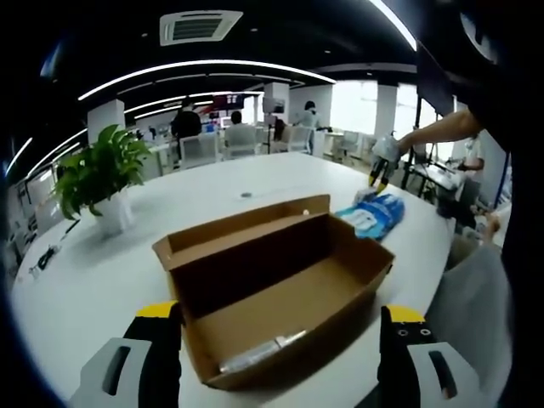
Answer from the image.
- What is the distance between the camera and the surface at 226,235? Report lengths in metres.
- Looking through the camera, the surface at 226,235 is about 0.38m away.
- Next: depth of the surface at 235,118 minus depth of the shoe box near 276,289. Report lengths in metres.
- The extra depth of the surface at 235,118 over the shoe box near 276,289 is 1.99m.
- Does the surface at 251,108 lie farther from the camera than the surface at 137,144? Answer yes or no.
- Yes
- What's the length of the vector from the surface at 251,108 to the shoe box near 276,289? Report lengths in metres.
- The distance from the surface at 251,108 to the shoe box near 276,289 is 7.10m.
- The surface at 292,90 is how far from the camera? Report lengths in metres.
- From where the picture was taken, the surface at 292,90 is about 5.23m away.
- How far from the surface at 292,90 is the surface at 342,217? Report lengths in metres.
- The surface at 292,90 lies at a distance from the surface at 342,217 of about 6.78m.
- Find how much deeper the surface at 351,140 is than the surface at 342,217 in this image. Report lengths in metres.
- Seen from the camera, the surface at 351,140 lies further off than the surface at 342,217 by about 3.48m.
